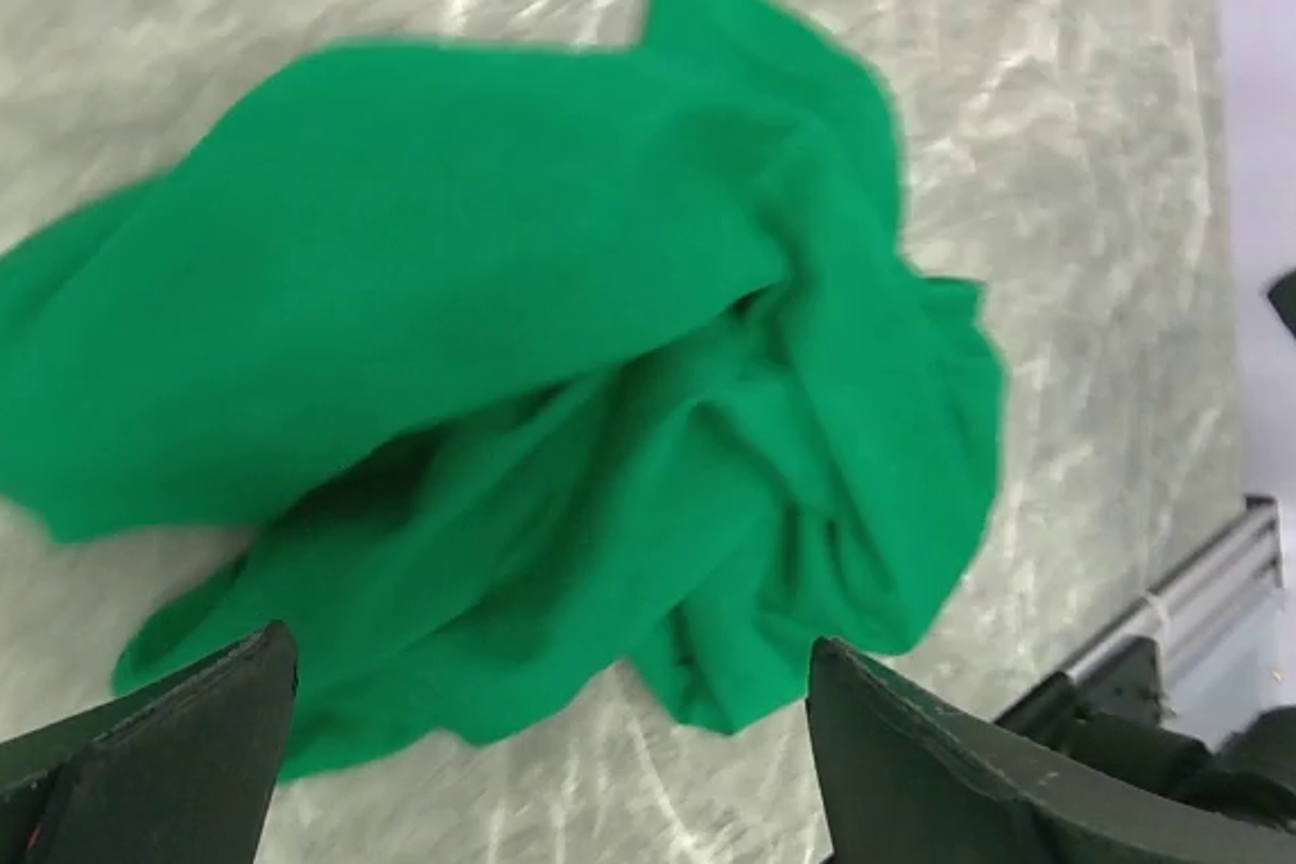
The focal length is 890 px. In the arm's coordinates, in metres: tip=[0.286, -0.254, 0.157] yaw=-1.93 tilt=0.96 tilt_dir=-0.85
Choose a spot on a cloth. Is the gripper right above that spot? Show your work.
Cloth: pixel (571, 374)
Going straight down, the gripper lands at: (387, 601)
Offset right in the image ≈ 0.041 m
Offset up in the image ≈ 0.056 m
Image right, in the arm's axes = (cos(yaw), sin(yaw)) = (cos(-1.93), sin(-1.93)) = (-0.352, -0.936)
Image up, in the arm's axes = (-sin(yaw), cos(yaw)) = (0.936, -0.352)
Move = offset right × image right + offset up × image up = 0.041 × (-0.352, -0.936) + 0.056 × (0.936, -0.352) = (0.038, -0.058) m
New position = tip + move = (0.286, -0.254) + (0.038, -0.058) = (0.324, -0.312) m
Distance to move = √(0.038² + (-0.058)²) = 0.069 m
Lined up (within 0.02 m)? 0.069 ≥ 0.02, so no
